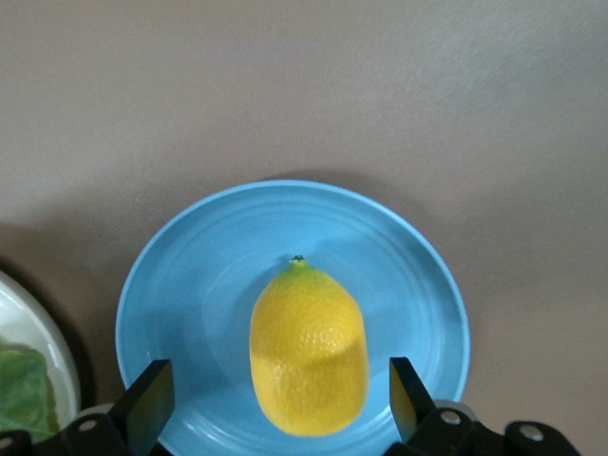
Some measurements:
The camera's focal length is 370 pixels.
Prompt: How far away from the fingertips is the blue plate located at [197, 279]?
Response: Around 3.2 in, I'd say.

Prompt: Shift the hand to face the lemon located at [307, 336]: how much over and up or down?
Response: About 0.4 in right and 0.4 in up.

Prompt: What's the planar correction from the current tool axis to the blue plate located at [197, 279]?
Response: It's 2.1 in left and 0.9 in up.

